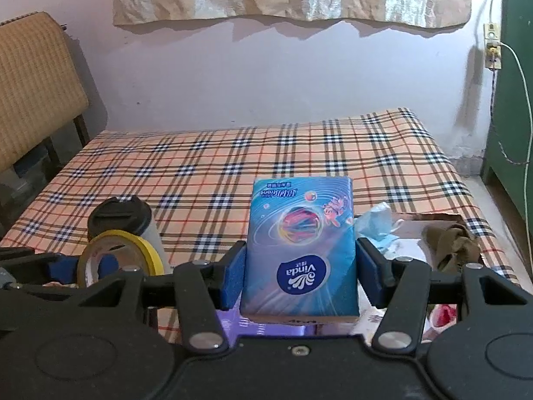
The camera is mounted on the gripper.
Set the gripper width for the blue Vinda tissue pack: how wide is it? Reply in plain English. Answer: Looks like 4.3 cm.
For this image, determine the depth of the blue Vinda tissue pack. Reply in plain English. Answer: I'd say 12.8 cm.
